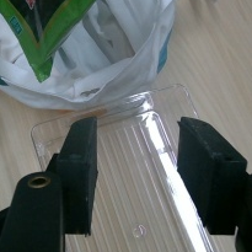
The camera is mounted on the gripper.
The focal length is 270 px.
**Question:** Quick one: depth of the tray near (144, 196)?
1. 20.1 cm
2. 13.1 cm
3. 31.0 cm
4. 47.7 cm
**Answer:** 3

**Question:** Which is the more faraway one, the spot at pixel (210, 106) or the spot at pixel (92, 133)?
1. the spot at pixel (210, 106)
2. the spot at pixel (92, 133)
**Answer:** 1

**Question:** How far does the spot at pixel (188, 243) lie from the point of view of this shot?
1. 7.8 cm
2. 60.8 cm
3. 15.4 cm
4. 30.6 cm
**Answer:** 4

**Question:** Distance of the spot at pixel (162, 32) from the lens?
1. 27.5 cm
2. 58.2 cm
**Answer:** 1

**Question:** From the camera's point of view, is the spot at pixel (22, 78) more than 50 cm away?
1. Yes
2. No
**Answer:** 2

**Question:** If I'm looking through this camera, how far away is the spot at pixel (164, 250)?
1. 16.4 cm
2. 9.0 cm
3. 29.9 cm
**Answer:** 3

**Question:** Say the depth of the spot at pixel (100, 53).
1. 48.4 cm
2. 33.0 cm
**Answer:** 2

